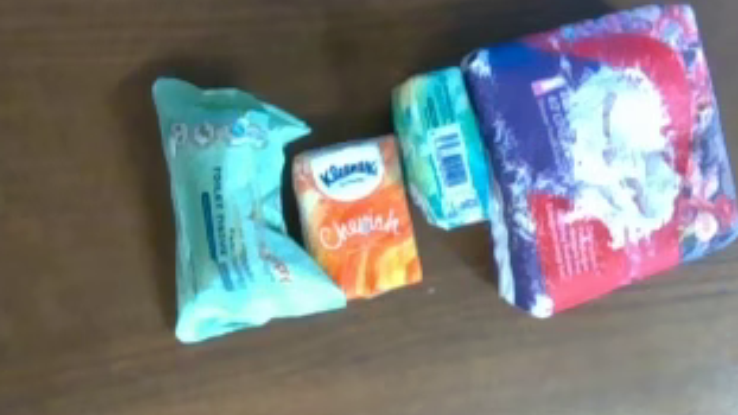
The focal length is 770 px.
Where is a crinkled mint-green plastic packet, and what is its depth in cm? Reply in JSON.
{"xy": [250, 276], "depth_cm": 35.4}
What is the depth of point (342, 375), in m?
0.408
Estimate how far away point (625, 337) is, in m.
0.442
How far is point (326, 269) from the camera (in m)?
0.382
